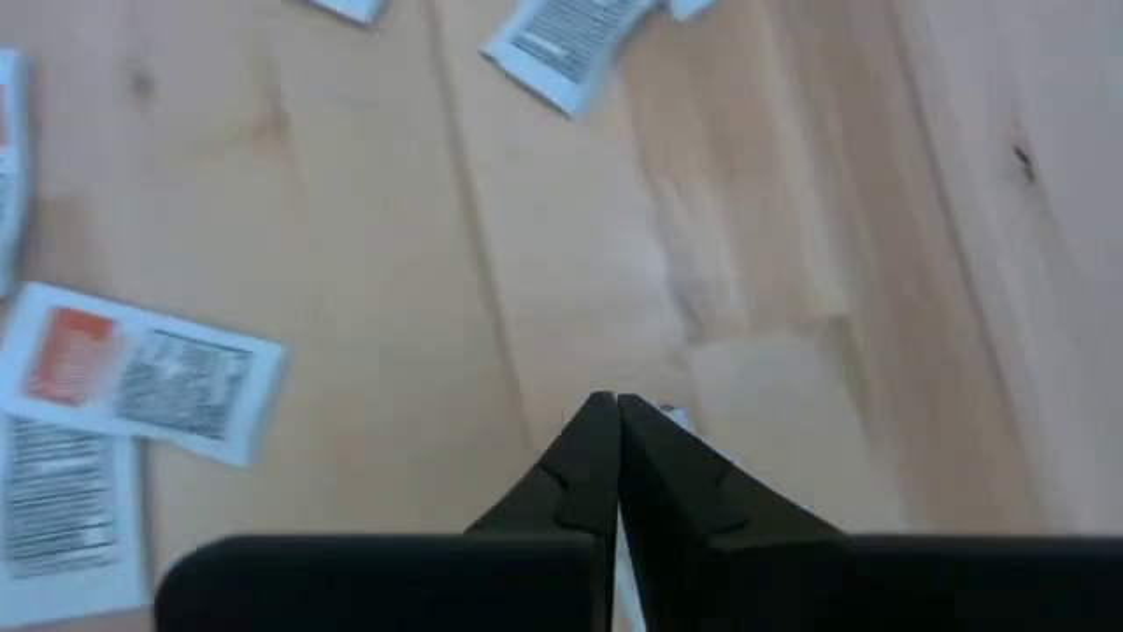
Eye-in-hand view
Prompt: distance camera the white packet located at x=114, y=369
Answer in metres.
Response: 0.137

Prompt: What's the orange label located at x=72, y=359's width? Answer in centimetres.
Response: 1.5

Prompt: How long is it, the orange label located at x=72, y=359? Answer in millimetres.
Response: 23

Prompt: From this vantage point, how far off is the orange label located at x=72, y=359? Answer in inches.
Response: 5.4

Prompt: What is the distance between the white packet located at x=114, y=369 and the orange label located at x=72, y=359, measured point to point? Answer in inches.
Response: 0.4

